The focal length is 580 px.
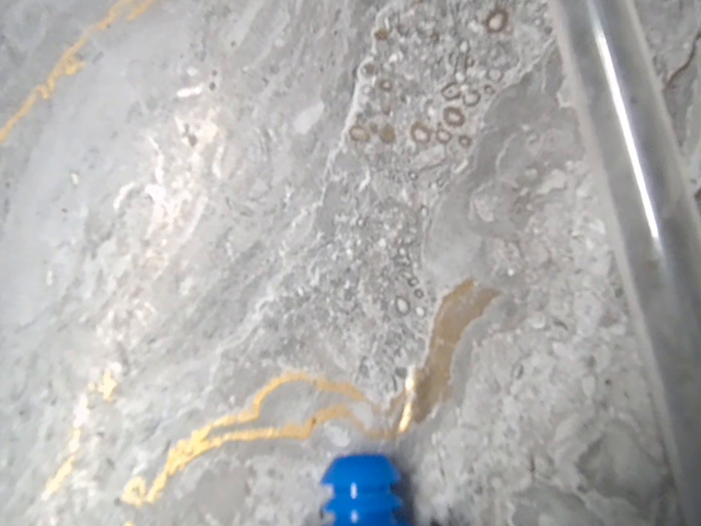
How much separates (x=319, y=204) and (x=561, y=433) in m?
0.06

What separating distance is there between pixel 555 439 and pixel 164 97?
9.5cm

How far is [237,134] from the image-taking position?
11.2 centimetres

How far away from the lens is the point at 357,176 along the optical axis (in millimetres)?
110

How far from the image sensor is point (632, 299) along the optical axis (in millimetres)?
103

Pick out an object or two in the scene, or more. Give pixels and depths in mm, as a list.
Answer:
- test tube (631, 178): 106 mm

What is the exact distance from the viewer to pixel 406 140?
11.0 cm

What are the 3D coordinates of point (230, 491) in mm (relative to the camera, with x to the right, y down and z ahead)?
(-21, 37, 103)

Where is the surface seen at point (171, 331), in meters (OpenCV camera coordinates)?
(-0.033, 0.012, 0.108)

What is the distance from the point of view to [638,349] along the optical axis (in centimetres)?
10.2

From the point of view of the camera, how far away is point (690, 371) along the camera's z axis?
101 millimetres

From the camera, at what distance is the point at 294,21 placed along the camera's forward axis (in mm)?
115

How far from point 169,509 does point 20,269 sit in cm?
5.0

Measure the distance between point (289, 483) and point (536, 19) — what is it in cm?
9.4

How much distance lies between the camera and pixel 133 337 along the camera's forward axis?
108 millimetres
